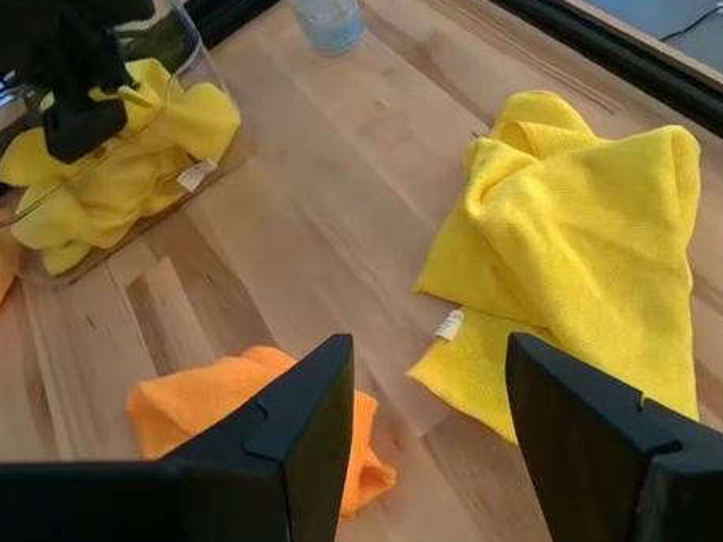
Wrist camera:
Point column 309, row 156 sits 44.0 cm from the camera.
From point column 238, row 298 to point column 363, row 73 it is 23.4 cm.
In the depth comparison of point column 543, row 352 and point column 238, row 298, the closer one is point column 543, row 352.
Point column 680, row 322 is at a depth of 26.4 cm.
